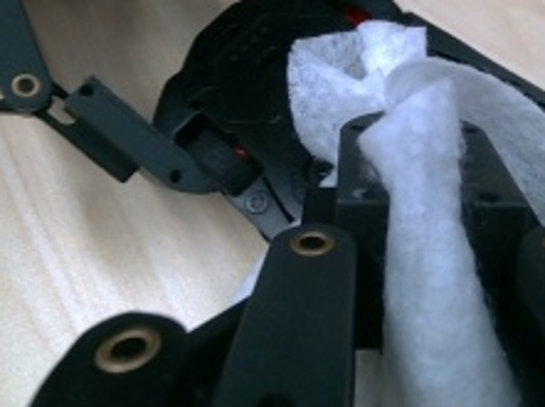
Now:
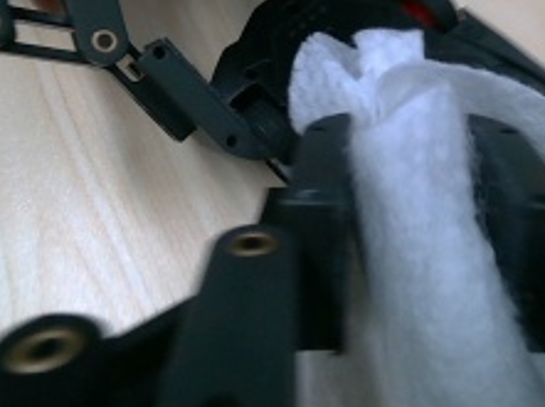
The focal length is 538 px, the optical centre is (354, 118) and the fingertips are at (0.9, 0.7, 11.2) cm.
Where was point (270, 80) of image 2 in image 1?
[214, 107]
